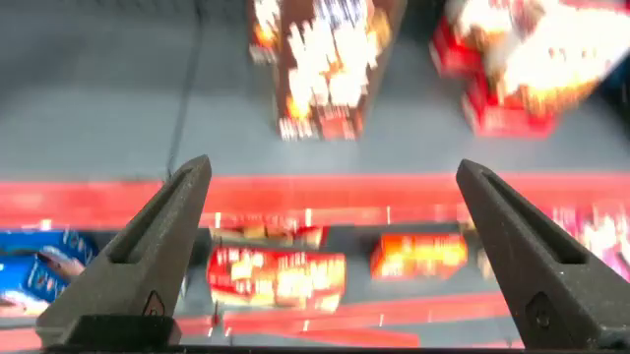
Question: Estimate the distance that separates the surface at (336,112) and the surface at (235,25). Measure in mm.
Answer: 217 mm or so.

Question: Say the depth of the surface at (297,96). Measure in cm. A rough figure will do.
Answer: That's 34 cm.

